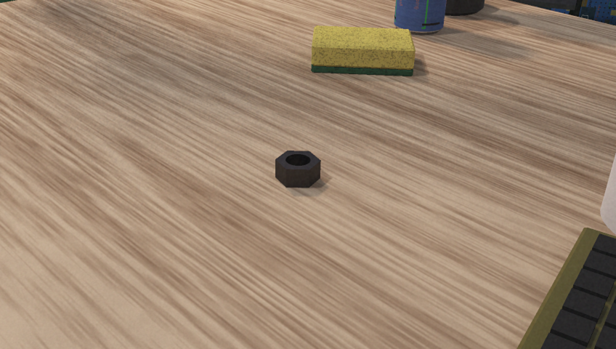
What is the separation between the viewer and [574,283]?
334 millimetres

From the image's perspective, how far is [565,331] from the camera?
30.4cm

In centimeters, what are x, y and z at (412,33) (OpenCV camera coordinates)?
(11.0, -14.9, 72.6)

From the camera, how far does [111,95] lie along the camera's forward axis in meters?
0.564

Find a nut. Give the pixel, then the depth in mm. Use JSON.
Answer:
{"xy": [298, 169], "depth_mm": 435}

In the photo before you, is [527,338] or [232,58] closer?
[527,338]

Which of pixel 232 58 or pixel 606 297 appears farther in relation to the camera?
pixel 232 58

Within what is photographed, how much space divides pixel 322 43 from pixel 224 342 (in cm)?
35.6

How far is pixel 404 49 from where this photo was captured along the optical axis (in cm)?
60.8

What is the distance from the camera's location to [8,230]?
391mm

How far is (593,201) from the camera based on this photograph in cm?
43.6

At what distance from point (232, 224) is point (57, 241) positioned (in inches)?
3.82

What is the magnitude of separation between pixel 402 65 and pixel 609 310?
0.342 m

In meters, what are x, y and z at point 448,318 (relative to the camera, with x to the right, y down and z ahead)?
(0.068, 0.070, 0.335)

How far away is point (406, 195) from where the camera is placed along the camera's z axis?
1.433 ft

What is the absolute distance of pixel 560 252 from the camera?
386 mm

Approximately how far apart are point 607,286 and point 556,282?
23 millimetres

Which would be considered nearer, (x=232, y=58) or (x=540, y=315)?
(x=540, y=315)
